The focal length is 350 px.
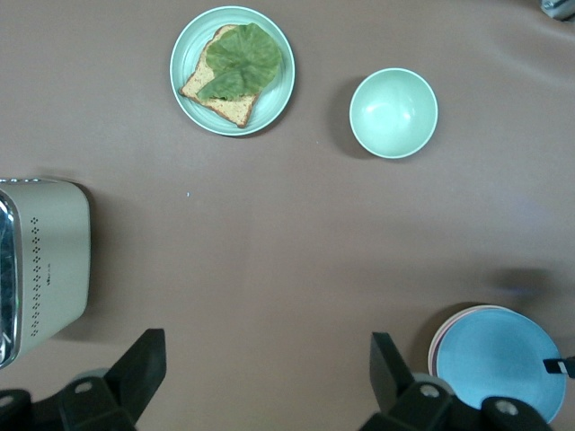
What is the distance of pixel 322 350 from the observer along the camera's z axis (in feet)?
2.062

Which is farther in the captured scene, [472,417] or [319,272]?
[319,272]

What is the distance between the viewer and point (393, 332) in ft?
2.047

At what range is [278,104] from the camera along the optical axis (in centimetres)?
56.2

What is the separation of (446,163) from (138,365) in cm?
58.1

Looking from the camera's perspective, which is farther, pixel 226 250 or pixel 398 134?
pixel 226 250

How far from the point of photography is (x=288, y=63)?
0.551 meters

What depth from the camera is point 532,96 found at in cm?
57.3

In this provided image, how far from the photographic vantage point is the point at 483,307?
59.2 centimetres

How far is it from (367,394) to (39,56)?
81.5 centimetres

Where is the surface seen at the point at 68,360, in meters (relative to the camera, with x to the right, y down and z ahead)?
(-0.406, 0.259, 0.632)

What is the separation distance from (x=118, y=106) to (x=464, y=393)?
77.6 cm

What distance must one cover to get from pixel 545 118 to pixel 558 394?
0.470 meters

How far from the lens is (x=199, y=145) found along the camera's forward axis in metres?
0.585

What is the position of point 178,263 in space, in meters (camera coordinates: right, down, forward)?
(-0.196, 0.078, 0.610)

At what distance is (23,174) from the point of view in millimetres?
592

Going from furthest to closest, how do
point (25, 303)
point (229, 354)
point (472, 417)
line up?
point (229, 354) → point (25, 303) → point (472, 417)

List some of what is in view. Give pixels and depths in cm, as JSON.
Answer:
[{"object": "toaster", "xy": [45, 260], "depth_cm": 48.2}]
